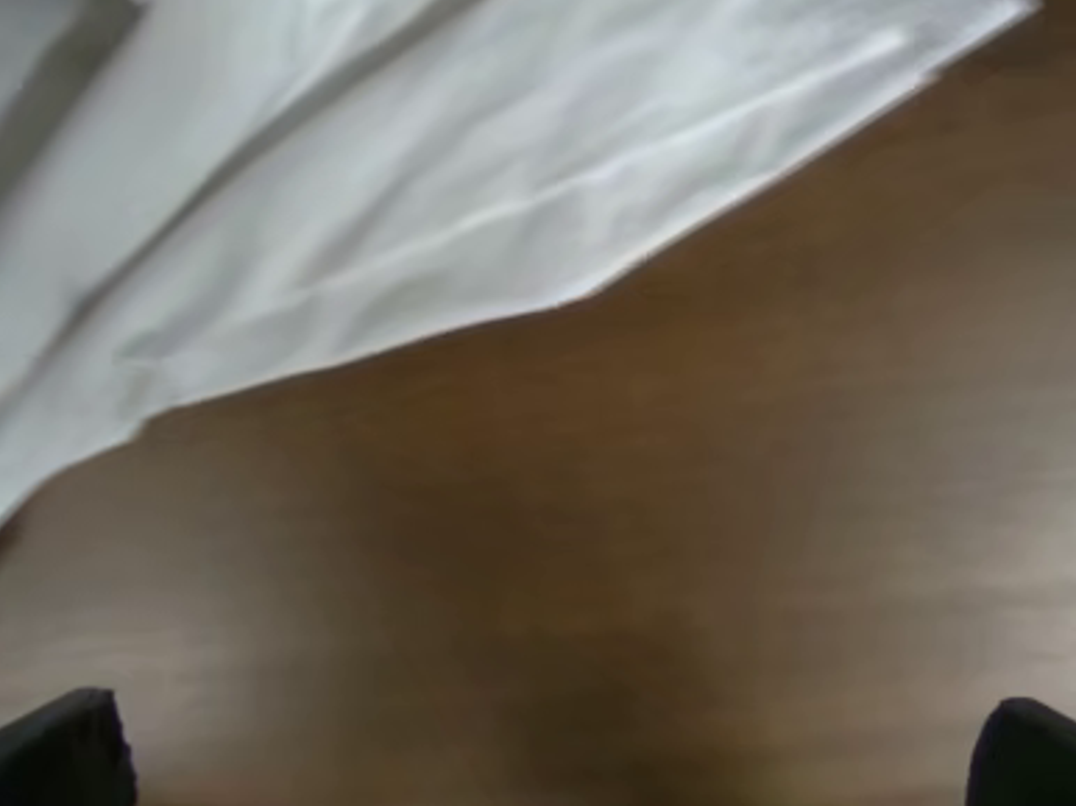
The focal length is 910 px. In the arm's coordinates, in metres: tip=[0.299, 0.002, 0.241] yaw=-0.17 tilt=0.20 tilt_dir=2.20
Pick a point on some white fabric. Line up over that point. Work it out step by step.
White fabric: pixel (430, 104)
Going straight down, the gripper lands at: (651, 310)
Offset right in the image ≈ -0.081 m
Offset up in the image ≈ 0.072 m
Image right, in the arm's axes = (cos(yaw), sin(yaw)) = (cos(-0.17), sin(-0.17)) = (0.986, -0.169)
Image up, in the arm's axes = (-sin(yaw), cos(yaw)) = (0.169, 0.986)
Move = offset right × image right + offset up × image up = -0.081 × (0.986, -0.169) + 0.072 × (0.169, 0.986) = (-0.068, 0.085) m
Target = tip + move = (0.299, 0.002) + (-0.068, 0.085) = (0.231, 0.087) m
Length of the move = √((-0.068)² + 0.085²) = 0.109 m
Lined up before moving (within 0.02 m)? 0.109 ≥ 0.02, so no
